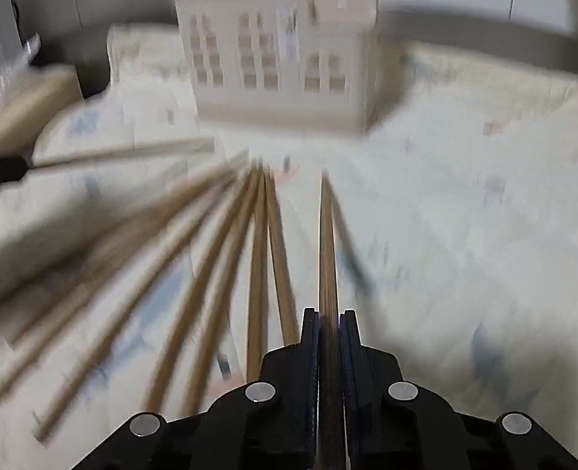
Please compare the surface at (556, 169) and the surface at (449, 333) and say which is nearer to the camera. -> The surface at (449, 333).
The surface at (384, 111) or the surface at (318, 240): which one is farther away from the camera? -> The surface at (384, 111).
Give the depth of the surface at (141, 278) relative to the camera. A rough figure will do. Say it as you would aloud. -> Nine inches.
